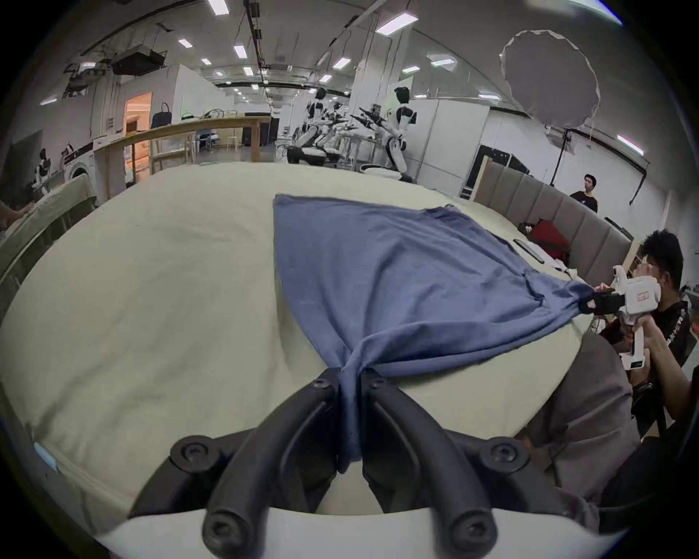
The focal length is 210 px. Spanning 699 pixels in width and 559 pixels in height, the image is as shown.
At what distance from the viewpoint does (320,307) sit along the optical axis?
19.9cm

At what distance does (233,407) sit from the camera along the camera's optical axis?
10.8cm

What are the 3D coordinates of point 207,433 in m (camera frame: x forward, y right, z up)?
(0.088, -0.092, -0.099)

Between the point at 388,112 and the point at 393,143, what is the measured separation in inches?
18.64

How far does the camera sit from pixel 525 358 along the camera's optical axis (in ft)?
0.552

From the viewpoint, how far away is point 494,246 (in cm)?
46.3

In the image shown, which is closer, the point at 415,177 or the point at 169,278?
the point at 169,278

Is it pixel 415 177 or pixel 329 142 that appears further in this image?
pixel 329 142

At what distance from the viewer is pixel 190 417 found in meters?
0.090

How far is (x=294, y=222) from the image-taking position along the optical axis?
33.5 centimetres

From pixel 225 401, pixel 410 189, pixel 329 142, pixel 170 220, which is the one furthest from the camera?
pixel 329 142

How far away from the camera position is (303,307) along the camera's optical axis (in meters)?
0.194

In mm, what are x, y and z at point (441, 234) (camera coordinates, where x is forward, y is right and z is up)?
(427, 206, 103)

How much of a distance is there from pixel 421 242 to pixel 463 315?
0.175m

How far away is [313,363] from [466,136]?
3.454 meters

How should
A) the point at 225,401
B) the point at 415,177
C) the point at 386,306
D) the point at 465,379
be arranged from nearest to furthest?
1. the point at 225,401
2. the point at 465,379
3. the point at 386,306
4. the point at 415,177

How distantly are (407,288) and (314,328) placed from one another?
0.128 metres

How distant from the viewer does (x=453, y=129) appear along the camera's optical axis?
2.371m

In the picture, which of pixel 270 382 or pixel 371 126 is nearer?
pixel 270 382

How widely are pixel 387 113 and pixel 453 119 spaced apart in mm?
1152

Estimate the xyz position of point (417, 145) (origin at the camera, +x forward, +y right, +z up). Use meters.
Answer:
(3.093, 1.212, 2.441)

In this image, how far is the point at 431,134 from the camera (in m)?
2.755

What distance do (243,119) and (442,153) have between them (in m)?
2.890
